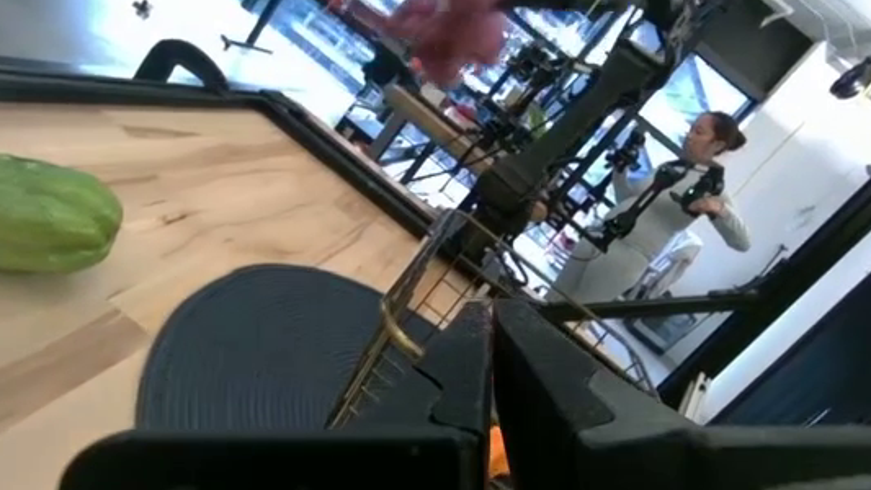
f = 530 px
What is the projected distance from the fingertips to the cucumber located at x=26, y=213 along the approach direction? about 15.0 cm
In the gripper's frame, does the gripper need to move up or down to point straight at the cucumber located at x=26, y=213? down
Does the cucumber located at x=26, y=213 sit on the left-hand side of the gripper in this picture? yes
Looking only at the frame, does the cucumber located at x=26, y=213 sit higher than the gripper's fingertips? yes
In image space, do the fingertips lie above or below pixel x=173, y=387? above
